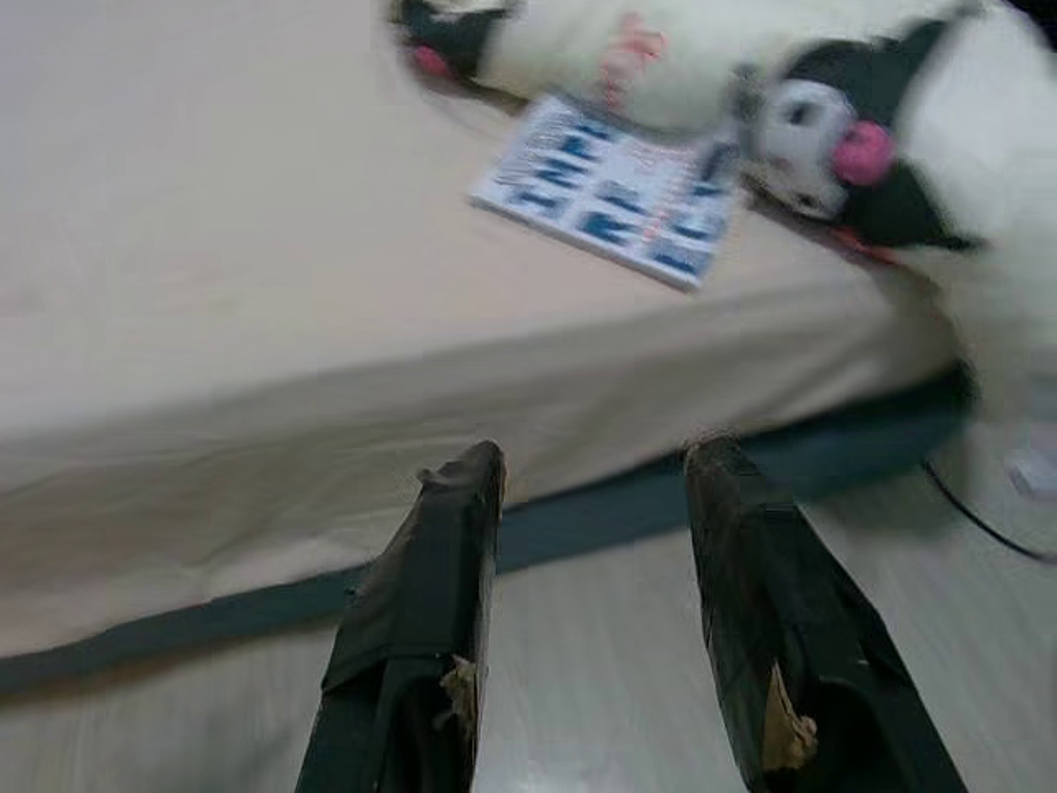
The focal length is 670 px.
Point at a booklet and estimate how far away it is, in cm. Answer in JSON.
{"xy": [620, 192], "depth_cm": 56.3}
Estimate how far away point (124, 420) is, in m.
0.491
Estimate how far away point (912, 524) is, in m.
0.921
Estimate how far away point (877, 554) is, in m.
0.898
